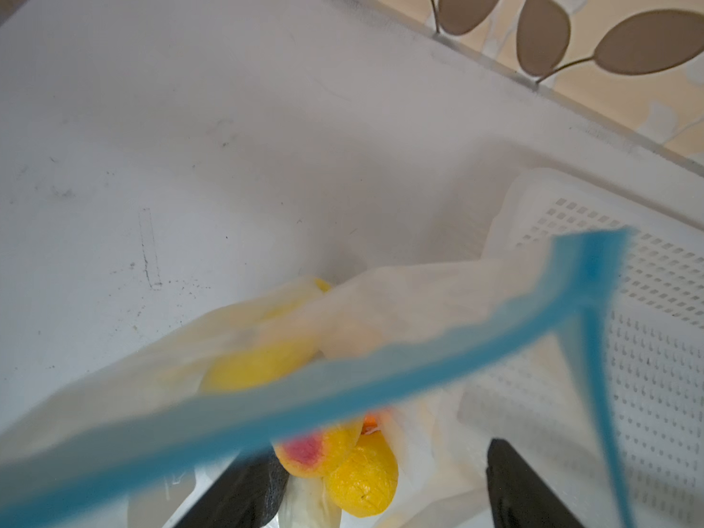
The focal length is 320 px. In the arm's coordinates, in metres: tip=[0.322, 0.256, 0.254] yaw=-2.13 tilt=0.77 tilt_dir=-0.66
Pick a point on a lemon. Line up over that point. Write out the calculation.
Lemon: pixel (362, 484)
Going straight down, the gripper lands at: (353, 404)
Offset right in the image ≈ 0.004 m
Offset up in the image ≈ -0.044 m
Image right, in the arm's axes = (cos(yaw), sin(yaw)) = (cos(-2.13), sin(-2.13)) = (-0.531, -0.848)
Image up, in the arm's axes = (-sin(yaw), cos(yaw)) = (0.848, -0.531)
Move = offset right × image right + offset up × image up = 0.004 × (-0.531, -0.848) + (-0.044) × (0.848, -0.531) = (-0.039, 0.020) m
New position = tip + move = (0.322, 0.256) + (-0.039, 0.020) = (0.283, 0.276) m
Length of the move = √((-0.039)² + 0.020²) = 0.044 m
Lined up before moving (within 0.02 m)? 0.044 ≥ 0.02, so no
